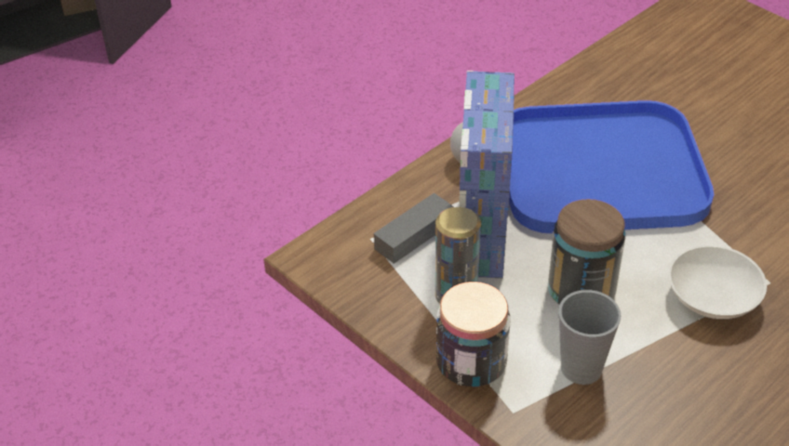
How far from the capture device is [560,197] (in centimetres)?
160.5

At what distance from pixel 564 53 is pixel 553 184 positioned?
1.651 meters

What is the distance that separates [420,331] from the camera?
144.1 cm

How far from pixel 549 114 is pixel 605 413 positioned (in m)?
0.533

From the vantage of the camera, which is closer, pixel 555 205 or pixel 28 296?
pixel 555 205

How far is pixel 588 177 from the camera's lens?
1632 mm

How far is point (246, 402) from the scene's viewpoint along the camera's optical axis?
237.0 cm

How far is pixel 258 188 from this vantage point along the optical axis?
2.832 meters

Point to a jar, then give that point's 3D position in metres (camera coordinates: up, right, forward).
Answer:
(586,249), at (-0.031, 0.225, 1.380)

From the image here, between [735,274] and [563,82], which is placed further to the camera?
[563,82]

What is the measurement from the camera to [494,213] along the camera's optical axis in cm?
142.3

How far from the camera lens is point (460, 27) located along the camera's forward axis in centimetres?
330.1

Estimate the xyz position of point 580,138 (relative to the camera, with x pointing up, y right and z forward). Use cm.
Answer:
(12.1, 26.7, 169.3)

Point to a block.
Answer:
[409,229]

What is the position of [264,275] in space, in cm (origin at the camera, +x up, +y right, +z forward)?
(-11.7, -28.9, 262.3)

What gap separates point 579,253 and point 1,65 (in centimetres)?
227.4

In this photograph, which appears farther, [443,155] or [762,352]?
[443,155]

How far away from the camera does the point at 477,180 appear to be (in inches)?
54.67

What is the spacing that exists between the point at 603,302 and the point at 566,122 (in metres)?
0.440
